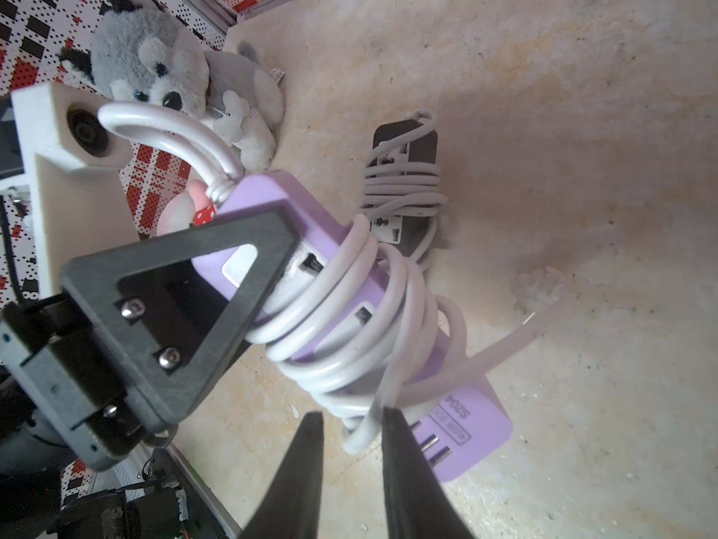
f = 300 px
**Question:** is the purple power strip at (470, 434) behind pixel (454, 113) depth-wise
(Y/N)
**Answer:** N

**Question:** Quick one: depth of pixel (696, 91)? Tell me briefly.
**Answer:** 21.2 centimeters or so.

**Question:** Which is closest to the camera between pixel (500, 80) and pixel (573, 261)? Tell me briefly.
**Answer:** Pixel (573, 261) is closer.

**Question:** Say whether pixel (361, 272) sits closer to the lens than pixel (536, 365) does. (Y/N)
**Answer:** Y

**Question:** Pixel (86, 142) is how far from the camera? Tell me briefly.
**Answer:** Close to 13.0 centimeters.

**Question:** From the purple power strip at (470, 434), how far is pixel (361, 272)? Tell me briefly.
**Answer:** Just about 9.0 centimeters.

